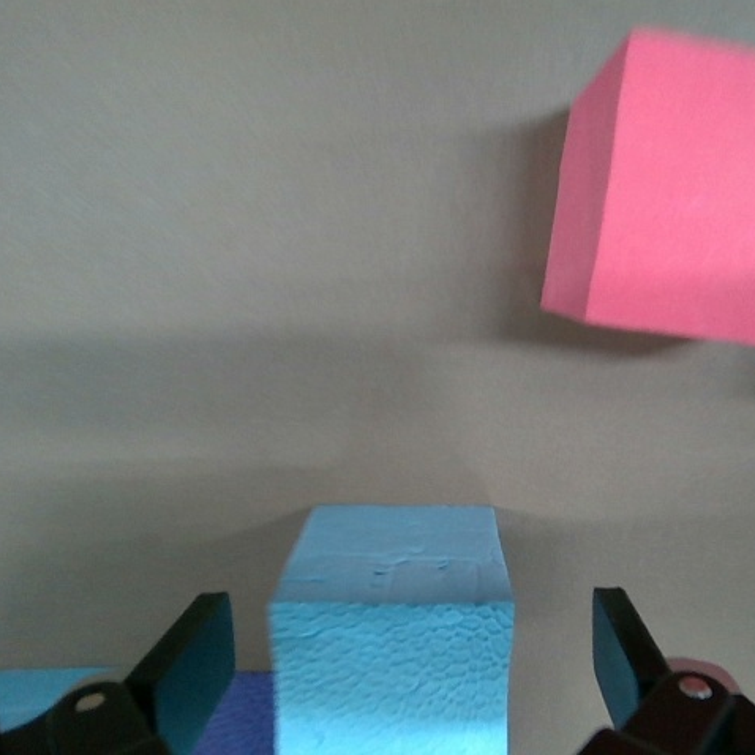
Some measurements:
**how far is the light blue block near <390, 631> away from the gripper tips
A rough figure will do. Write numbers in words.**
Two centimetres

